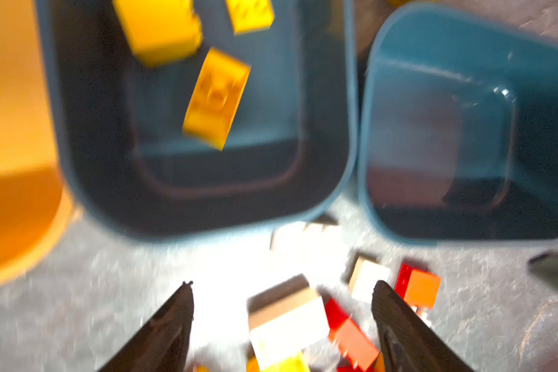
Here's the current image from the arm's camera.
(1) Which answer, left or right, is the true side of the gripper where the yellow brick @ (161,22) sits in the camera view?
Solution: left
(2) Which way should the camera pan to push the orange-yellow container @ (11,204) further from the centre of the view, left or right?
Solution: right
